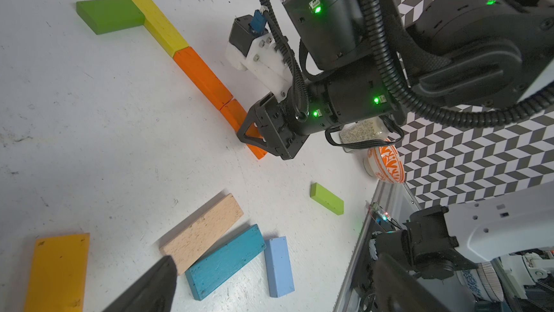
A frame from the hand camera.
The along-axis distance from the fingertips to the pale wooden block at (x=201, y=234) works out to 94 millimeters.
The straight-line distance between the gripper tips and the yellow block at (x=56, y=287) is 161 millimeters.
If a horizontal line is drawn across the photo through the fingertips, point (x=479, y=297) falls below it.
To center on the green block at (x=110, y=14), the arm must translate left.
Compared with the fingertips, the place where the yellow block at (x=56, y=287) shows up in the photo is lower.
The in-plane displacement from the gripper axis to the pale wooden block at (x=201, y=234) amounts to 65 millimeters left and 97 millimeters down.
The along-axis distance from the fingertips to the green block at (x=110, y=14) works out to 217 millimeters.
